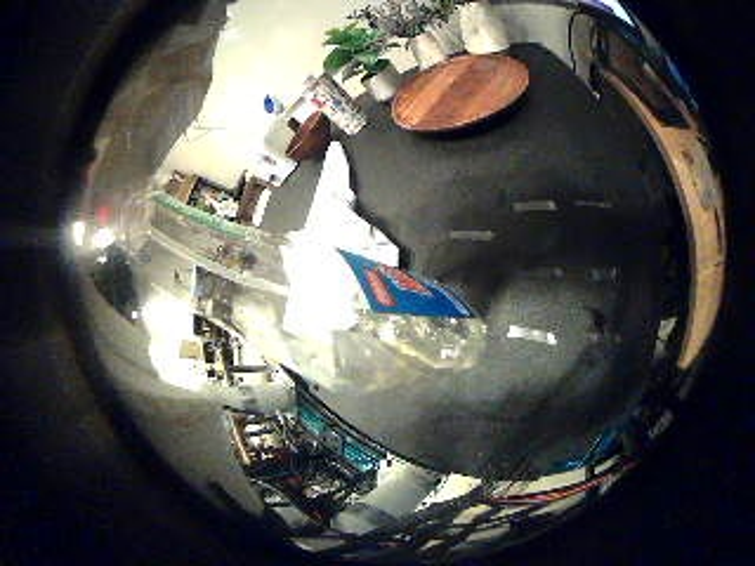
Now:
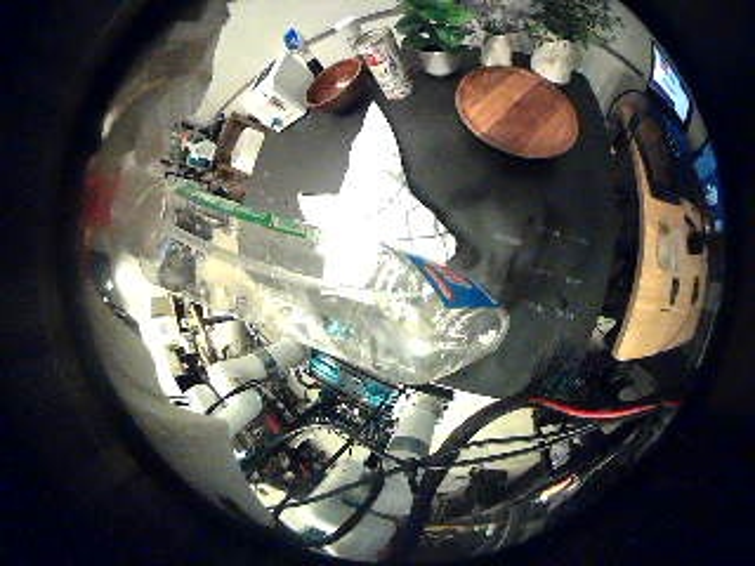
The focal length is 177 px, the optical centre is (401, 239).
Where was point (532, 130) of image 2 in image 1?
[470, 98]
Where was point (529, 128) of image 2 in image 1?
[468, 98]
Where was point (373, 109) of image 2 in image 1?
[332, 146]
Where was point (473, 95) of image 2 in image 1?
[407, 98]
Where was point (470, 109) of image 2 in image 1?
[404, 110]
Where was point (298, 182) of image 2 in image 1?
[284, 225]
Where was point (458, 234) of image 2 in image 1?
[401, 242]
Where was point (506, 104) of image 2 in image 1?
[440, 90]
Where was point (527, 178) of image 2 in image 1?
[484, 150]
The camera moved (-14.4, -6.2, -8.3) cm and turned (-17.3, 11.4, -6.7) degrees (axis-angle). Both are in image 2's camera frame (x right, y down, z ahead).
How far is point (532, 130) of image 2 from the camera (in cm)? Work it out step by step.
Same point in image 1: (470, 98)
Lens distortion: too large to triangulate
Estimated depth ~ 24.5 cm
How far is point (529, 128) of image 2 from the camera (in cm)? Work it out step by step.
Same point in image 1: (468, 98)
Lens distortion: too large to triangulate
Estimated depth ~ 24.6 cm
